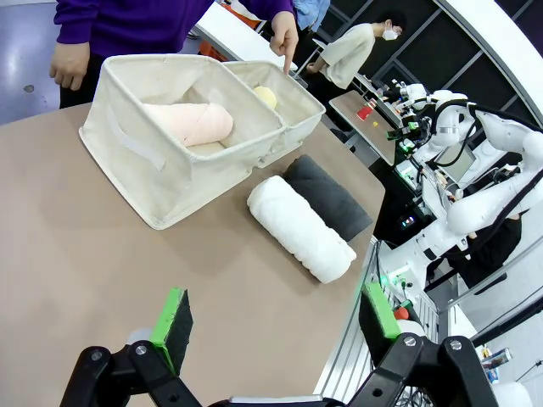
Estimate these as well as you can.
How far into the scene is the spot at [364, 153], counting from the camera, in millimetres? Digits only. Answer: 2557
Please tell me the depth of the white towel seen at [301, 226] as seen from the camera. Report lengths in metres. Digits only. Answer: 0.505
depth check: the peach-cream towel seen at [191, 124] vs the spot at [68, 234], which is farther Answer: peach-cream towel seen at [191, 124]
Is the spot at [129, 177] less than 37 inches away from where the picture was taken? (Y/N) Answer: Y
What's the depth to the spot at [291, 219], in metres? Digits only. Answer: 0.505
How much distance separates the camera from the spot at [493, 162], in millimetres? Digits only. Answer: 3205
